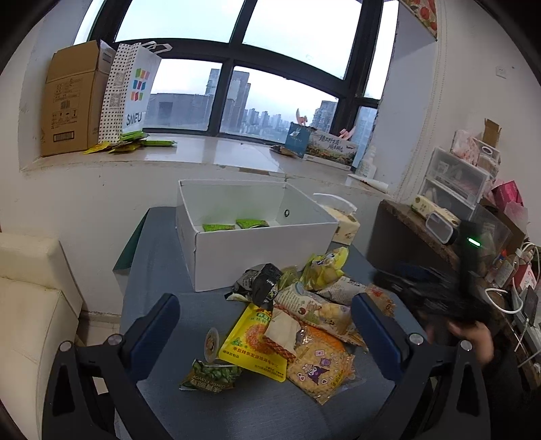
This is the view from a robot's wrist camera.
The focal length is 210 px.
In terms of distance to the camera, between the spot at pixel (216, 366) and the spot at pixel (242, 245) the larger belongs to the spot at pixel (242, 245).
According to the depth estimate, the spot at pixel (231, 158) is 61.1 cm from the camera.
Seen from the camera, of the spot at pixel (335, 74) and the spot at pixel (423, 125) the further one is the spot at pixel (335, 74).
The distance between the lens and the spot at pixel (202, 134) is 93.7 cm.
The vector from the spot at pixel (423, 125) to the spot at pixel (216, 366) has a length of 104.6 cm.
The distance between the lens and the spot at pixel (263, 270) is 30.8 cm.
